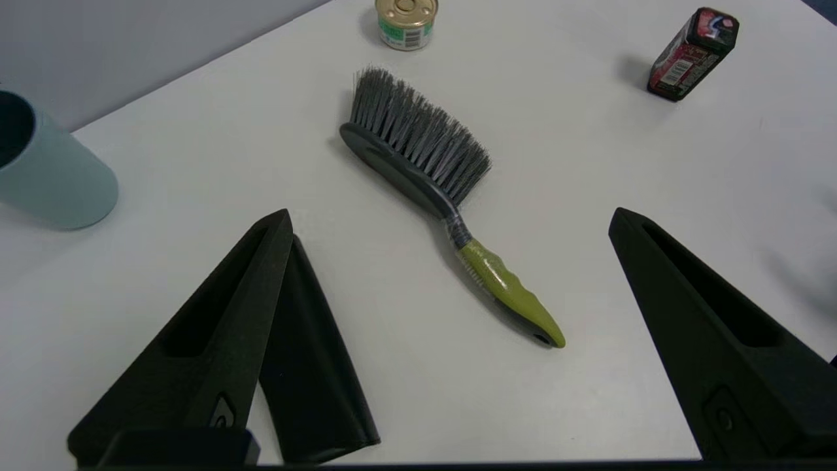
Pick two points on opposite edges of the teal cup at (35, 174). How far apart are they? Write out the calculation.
Actual size ≈ 6.8 cm
Edge pixels: (10, 205), (70, 133)
Size in the image = sqrt((70 - 10)^2 + (205 - 133)^2) = 94 px
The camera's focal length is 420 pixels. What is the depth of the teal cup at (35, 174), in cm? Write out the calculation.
Depth = focal length * actual size / size in the image = 420 * 6.8 / 94 = 30.4 cm
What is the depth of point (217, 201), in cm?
39.2
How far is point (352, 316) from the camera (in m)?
0.361
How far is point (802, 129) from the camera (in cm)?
44.8
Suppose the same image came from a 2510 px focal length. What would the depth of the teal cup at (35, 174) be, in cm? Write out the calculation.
Depth = focal length * actual size / size in the image = 2510 * 6.8 / 94 = 181.6 cm
